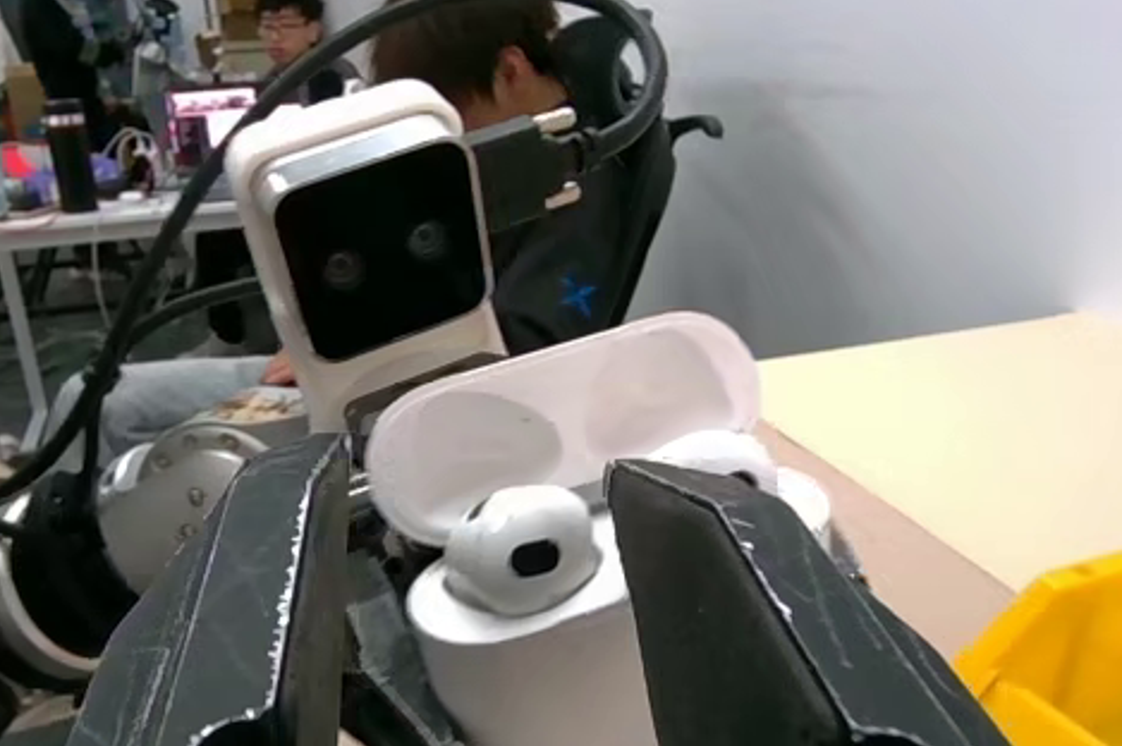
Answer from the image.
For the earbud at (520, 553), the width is 2.2 centimetres.
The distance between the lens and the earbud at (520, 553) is 13.4 centimetres.
